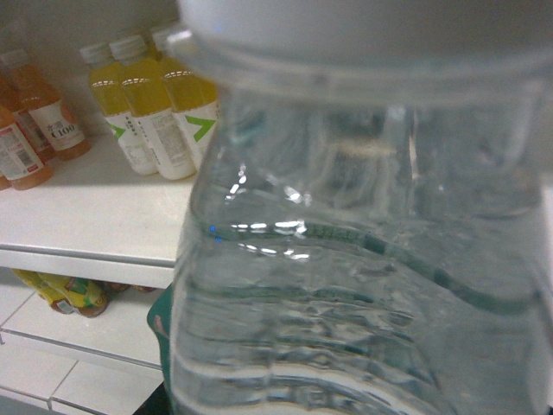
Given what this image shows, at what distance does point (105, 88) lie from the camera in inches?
17.28

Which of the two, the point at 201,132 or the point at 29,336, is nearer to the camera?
the point at 201,132

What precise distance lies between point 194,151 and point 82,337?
0.509 metres

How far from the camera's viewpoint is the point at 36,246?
0.441 m

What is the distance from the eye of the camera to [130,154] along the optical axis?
19.51 inches

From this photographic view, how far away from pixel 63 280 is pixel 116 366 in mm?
200

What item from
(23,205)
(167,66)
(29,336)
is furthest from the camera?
(29,336)

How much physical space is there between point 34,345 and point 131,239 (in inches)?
21.61

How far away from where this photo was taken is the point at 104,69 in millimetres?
448

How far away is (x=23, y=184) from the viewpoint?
58.4cm

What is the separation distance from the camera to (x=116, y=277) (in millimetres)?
397

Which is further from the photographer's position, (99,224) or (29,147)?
(29,147)

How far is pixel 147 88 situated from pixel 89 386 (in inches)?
27.20

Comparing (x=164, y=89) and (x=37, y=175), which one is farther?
(x=37, y=175)

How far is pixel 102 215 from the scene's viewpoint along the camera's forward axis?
46.3 centimetres

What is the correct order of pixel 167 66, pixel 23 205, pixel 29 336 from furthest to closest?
pixel 29 336, pixel 23 205, pixel 167 66

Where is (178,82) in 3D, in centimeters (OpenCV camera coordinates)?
(-12.3, -15.7, 40.5)

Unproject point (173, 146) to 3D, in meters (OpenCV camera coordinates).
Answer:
(-0.147, -0.092, 0.460)

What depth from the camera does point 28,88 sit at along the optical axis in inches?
23.58

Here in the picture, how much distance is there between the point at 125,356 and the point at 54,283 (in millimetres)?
209

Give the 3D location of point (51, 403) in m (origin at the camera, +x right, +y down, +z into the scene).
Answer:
(-0.522, 0.423, 0.773)

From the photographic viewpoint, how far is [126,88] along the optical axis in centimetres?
42.5

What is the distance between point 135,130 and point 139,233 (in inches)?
5.95
